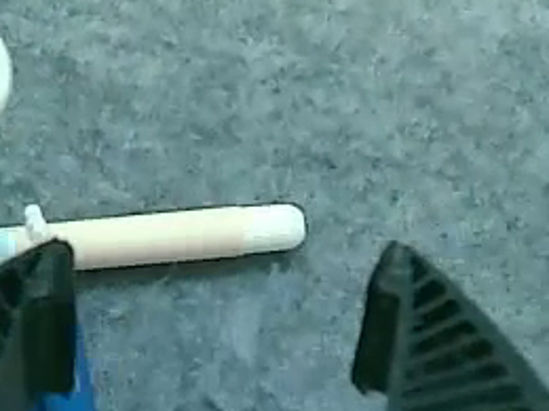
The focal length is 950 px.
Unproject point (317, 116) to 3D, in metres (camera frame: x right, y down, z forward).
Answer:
(0.011, -0.023, 0.249)

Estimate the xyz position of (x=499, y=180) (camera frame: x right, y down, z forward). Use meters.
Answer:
(0.056, -0.007, 0.249)

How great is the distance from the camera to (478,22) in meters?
0.26

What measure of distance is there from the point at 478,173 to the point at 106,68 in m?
0.10

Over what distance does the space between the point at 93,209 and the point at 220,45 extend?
0.06 meters

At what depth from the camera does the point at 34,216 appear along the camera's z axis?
232 mm

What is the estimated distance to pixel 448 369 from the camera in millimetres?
107

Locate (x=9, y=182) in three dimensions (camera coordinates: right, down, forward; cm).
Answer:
(-6.8, -0.5, 24.1)

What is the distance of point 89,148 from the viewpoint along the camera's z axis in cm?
24.4

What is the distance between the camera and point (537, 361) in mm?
244

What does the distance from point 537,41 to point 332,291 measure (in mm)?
84

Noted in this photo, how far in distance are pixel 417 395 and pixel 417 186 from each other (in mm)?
149

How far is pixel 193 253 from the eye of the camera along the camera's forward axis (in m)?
0.24

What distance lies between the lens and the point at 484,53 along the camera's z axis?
0.832 ft

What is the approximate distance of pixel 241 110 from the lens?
0.812 ft

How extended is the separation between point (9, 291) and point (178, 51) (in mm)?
143

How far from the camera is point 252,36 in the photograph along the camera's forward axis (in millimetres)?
251

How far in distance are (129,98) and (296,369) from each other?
0.08 m
